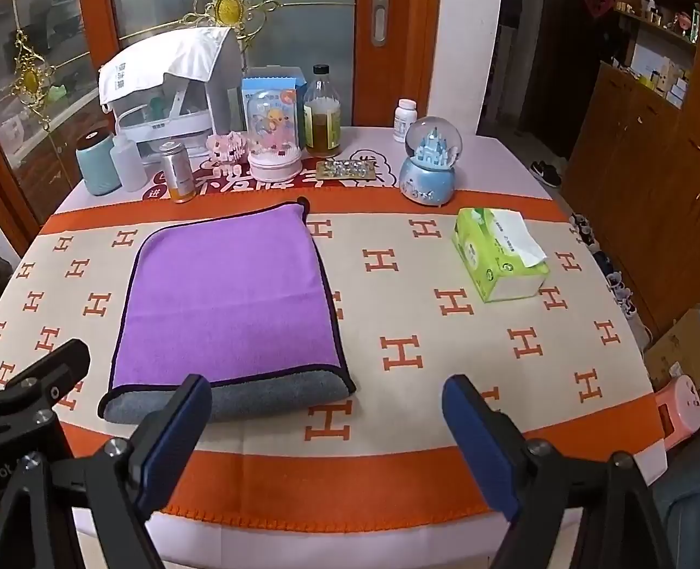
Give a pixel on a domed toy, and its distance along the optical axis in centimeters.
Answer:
[274, 136], 57.5 centimeters

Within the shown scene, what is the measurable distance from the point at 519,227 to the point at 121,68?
82.7 centimetres

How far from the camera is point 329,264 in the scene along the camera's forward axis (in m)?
0.47

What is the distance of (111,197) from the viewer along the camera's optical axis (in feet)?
1.90

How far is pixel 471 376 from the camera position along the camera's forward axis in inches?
14.53

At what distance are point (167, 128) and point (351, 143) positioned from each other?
1.381 ft

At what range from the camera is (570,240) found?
21.57 inches

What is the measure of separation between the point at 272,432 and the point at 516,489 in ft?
0.97

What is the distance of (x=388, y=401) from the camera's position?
1.138 feet

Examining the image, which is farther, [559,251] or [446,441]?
[559,251]

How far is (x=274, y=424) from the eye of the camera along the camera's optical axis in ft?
1.06

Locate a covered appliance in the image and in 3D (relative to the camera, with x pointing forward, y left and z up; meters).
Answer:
[168, 87], at (0.538, 0.377, 0.423)

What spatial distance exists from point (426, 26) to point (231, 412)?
2.802 ft

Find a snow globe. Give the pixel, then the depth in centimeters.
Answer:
[432,160], 52.9 centimeters

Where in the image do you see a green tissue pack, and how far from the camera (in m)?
(500,255), 0.415 m

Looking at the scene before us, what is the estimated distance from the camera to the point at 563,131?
2.33 metres

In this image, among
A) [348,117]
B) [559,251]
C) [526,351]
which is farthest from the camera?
[348,117]

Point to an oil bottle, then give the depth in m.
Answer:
[323,117], 0.599 m

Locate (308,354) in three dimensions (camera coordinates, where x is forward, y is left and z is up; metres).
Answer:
(0.374, 0.047, -0.080)

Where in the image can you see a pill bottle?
[404,119]

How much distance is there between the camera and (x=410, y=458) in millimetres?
306

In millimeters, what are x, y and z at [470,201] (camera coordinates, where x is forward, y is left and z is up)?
(596, -232, 158)

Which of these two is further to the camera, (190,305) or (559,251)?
(559,251)
